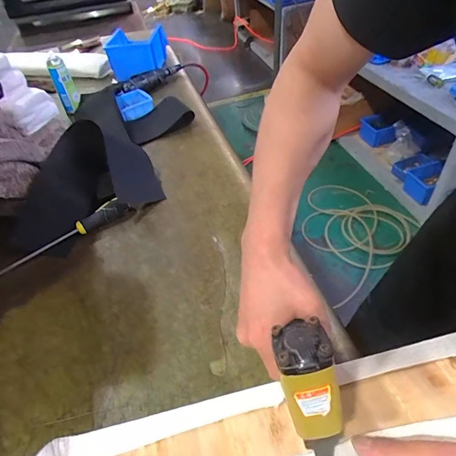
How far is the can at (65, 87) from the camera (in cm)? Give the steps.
Edges: (49, 52), (75, 111)
Physical size ≈ 16.7 cm
Apparent size = sqrt((75 - 49)^2 + (111 - 52)^2) = 64 px
Focal length ≈ 350 px
Distance = focal length * physical size / apparent size = 350 * 16.7 / 64 = 91.3 cm
